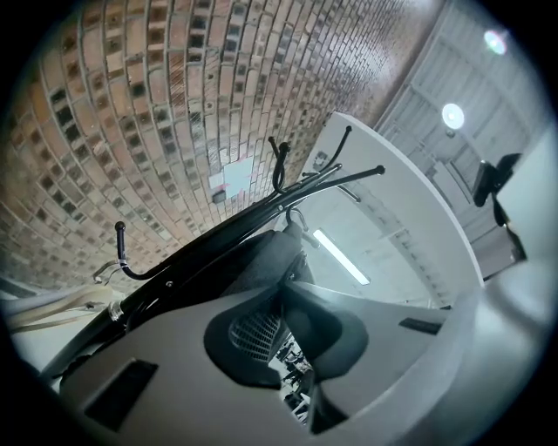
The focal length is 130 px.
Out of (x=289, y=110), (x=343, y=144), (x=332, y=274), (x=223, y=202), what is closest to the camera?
(x=343, y=144)

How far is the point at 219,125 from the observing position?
1.561 feet

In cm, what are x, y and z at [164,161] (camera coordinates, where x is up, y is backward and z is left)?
(24.3, -40.6, 47.1)

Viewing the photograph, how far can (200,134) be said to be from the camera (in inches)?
17.57

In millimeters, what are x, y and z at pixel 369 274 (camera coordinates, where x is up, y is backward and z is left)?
(-1002, -2072, -1652)

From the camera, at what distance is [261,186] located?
1144 mm

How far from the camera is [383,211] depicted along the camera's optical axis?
1.434 meters

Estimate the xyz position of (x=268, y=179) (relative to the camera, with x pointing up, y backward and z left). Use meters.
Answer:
(0.371, -1.123, 0.106)

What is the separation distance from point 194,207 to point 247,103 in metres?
0.648

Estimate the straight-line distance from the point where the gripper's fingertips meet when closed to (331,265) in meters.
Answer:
3.005

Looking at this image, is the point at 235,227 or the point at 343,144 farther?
the point at 343,144

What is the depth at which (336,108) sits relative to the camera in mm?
944

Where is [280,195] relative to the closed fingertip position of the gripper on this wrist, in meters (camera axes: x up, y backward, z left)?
(0.111, -0.185, 0.008)

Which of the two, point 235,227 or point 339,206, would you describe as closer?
point 235,227

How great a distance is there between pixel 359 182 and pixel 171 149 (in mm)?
1823

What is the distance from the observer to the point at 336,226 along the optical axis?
212.0 cm

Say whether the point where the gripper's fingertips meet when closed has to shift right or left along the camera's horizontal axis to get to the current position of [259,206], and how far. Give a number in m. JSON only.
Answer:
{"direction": "left", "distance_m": 0.051}

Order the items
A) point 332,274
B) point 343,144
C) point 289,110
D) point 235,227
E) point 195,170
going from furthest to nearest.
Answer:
point 332,274
point 289,110
point 195,170
point 343,144
point 235,227

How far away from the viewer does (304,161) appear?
137.5 centimetres

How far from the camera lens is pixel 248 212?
0.254 m

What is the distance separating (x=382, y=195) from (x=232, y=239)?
4.822 feet

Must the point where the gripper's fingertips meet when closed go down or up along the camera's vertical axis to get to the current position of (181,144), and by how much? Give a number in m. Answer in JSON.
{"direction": "up", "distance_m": 0.366}

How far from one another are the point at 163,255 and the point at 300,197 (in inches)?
42.00

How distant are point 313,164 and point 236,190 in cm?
113.0

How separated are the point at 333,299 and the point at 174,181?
726mm

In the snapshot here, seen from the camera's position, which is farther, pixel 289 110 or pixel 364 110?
pixel 364 110

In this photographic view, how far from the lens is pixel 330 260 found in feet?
8.737
